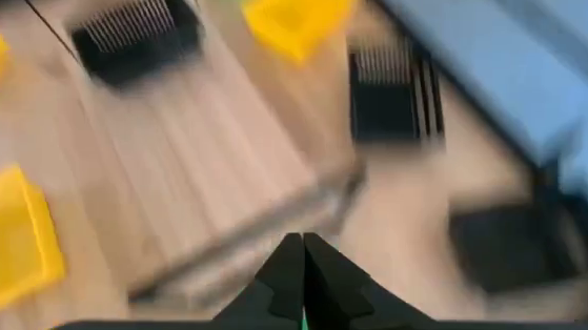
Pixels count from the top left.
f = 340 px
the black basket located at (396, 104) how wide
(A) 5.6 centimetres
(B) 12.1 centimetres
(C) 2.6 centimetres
B
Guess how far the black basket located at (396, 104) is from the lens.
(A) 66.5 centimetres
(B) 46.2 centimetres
B
